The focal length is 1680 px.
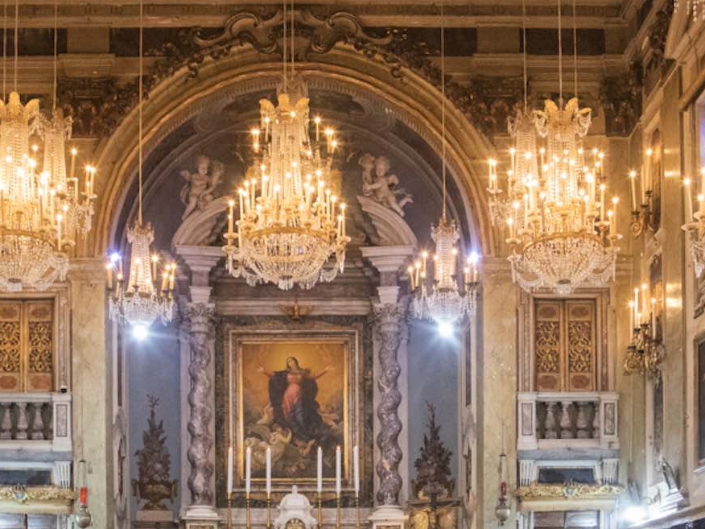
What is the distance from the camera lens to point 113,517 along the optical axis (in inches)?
823

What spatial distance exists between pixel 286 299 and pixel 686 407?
9.68m

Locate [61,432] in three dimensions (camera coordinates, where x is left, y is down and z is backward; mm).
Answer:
(3528, 2040, -20244)

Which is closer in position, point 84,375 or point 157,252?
point 84,375

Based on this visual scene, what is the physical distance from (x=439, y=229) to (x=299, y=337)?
691 cm

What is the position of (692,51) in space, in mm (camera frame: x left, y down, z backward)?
(-3521, -2204, -17493)

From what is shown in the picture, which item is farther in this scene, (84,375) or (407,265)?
(407,265)

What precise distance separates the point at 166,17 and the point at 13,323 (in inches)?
168

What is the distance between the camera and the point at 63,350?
20.4m

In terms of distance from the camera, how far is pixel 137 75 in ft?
67.9

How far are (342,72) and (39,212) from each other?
6.86 metres

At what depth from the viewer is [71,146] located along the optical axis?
2023cm

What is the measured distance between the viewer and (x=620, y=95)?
20.7 meters

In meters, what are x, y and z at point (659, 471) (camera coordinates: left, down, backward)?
(-3.41, 2.30, -18.85)

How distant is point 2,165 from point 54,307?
5.83 m

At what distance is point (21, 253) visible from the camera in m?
14.8

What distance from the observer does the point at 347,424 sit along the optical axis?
85.3 feet

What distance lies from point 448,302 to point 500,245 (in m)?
1.30

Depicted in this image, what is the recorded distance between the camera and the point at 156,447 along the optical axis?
25643 millimetres

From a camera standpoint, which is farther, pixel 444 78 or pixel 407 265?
pixel 407 265

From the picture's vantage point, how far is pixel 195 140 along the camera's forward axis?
77.9 feet
